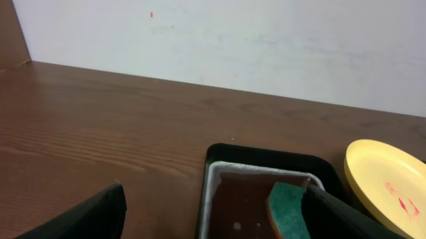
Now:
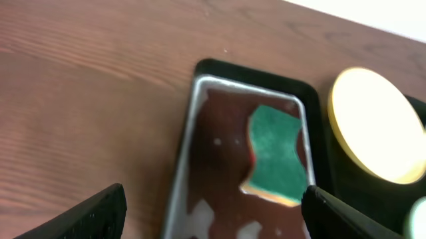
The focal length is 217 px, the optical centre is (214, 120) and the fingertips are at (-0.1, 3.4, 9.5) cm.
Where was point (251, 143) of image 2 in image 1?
[275, 224]
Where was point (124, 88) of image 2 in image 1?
[139, 179]
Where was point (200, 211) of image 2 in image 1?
out of view
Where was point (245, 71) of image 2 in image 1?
[254, 152]
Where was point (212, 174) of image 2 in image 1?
out of view
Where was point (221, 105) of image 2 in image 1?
[236, 187]
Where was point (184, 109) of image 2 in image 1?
[198, 195]
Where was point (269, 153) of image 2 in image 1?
[297, 231]
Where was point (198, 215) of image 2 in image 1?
out of view
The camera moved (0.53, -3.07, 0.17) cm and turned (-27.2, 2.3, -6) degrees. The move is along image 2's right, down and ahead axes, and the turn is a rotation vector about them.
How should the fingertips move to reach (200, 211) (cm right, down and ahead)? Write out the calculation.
In image 1: out of view, so can't triangulate
Estimated depth ≈ 23.2 cm
Right of the camera ≈ -1.6 cm
Down from the camera ≈ 9.9 cm
Offset = (right, down, depth) − fingertips = (-1.6, 9.9, 23.2) − (-0.1, 3.4, 9.5) = (-1.5, 6.5, 13.7) cm
Between the fingers? no
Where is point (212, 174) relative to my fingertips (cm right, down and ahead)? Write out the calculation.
In image 1: out of view, so can't triangulate
Estimated depth ≈ 25.6 cm
Right of the camera = (x − centre x) × depth / focal length = (212 − 214) × 25.6 / 217 = -0.2 cm
Down from the camera = (y − centre y) × depth / focal length = (174 − 120) × 25.6 / 217 = 6.4 cm
Offset = (right, down, depth) − fingertips = (-0.2, 6.4, 25.6) − (-0.1, 3.4, 9.5) = (-0.1, 3.0, 16.1) cm
Between the fingers? no
